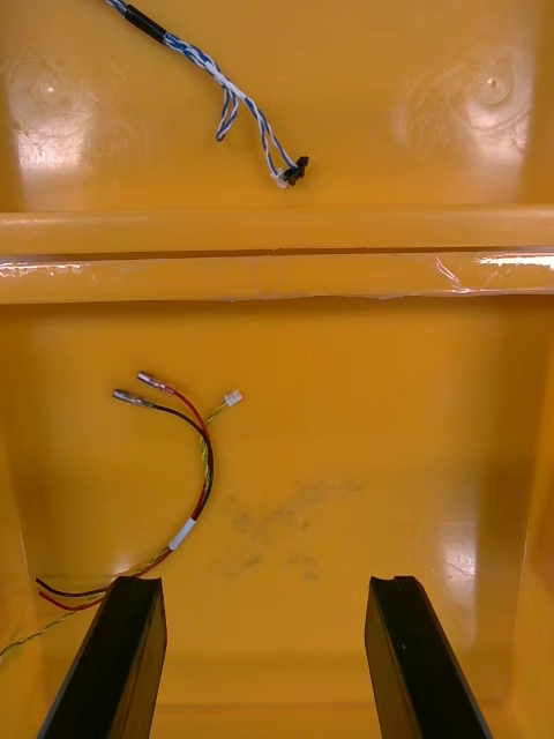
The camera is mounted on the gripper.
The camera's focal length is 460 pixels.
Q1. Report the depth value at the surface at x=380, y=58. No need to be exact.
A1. 8 in, roughly.

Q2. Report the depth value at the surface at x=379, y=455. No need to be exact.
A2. 10 in, roughly.

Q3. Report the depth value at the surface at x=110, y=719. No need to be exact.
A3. 3 in, roughly.

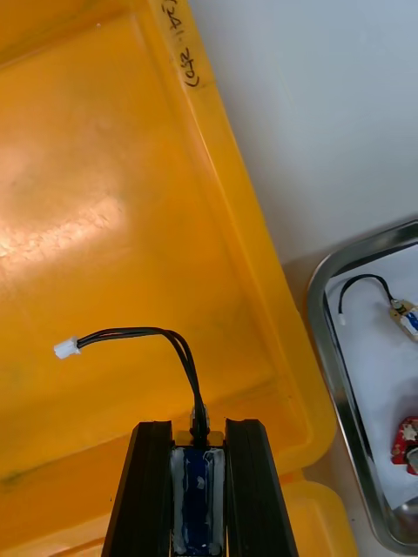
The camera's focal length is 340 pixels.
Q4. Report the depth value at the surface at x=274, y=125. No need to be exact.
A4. 9 in, roughly.

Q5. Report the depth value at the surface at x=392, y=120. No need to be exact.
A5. 9 in, roughly.

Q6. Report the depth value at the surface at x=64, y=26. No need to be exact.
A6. 8 in, roughly.

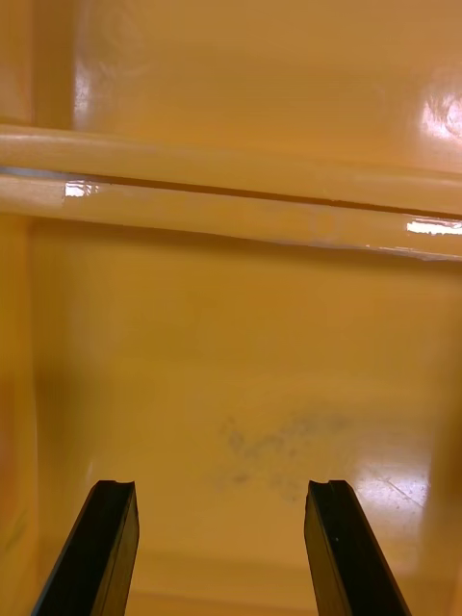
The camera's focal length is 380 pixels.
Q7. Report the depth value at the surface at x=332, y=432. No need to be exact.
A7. 10 in, roughly.

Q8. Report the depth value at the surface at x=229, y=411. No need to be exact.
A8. 9 in, roughly.

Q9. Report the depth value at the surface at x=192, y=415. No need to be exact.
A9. 9 in, roughly.

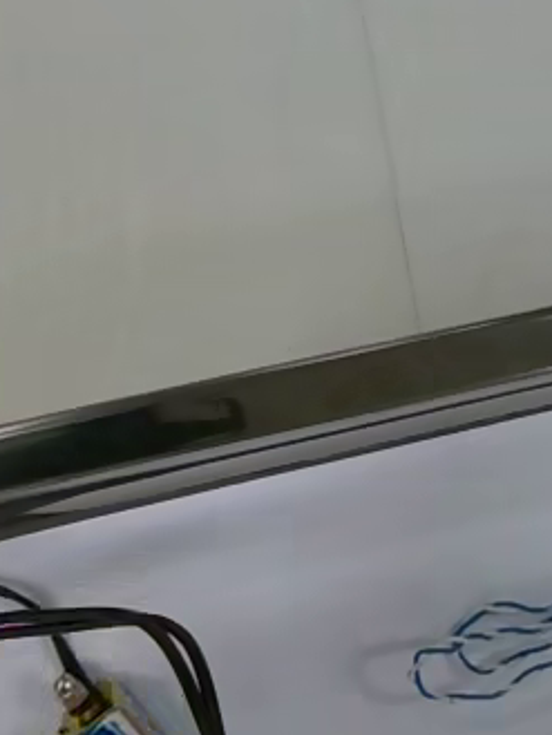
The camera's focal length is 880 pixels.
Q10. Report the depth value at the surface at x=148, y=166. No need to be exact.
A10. 7 in, roughly.

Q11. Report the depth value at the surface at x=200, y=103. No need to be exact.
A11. 7 in, roughly.

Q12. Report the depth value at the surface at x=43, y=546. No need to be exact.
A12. 7 in, roughly.

